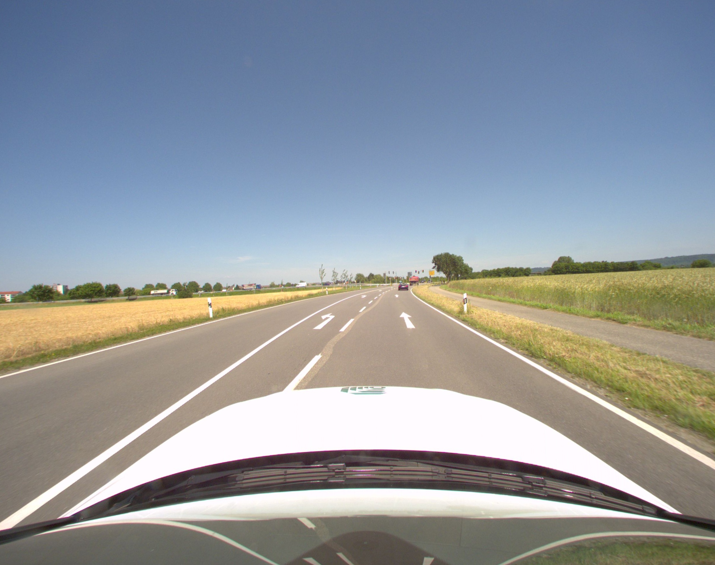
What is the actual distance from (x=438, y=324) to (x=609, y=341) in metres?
4.41

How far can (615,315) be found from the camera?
9.77m

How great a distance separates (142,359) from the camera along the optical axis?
5779 mm

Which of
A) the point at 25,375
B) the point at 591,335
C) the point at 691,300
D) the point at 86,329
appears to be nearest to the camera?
the point at 25,375

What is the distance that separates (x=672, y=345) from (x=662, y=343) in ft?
0.84

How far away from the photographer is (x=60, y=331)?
48.4ft

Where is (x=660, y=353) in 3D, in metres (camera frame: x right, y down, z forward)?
(5.72, 1.33, 5.17)

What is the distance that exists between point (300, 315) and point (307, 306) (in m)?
5.12

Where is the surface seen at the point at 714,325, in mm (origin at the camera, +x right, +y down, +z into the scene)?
(10684, 1276, 8177)

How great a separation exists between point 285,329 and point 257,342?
189 centimetres

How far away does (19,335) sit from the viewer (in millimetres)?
13003

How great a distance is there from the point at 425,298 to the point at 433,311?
9260 mm

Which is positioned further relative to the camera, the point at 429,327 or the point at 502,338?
the point at 429,327

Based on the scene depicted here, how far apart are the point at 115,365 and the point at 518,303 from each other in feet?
61.5

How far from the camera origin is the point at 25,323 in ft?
72.1

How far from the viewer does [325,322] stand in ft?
35.1

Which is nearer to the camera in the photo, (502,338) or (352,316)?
(502,338)

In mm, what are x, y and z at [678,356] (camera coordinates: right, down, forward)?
(6049, 1384, 5155)

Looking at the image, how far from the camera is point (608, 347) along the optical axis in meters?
5.58

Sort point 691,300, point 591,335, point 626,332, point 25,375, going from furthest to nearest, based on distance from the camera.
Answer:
point 691,300 → point 626,332 → point 591,335 → point 25,375

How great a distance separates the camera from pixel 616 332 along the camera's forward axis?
758 cm

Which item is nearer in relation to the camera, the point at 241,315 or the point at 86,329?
the point at 241,315

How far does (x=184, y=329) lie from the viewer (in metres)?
9.75
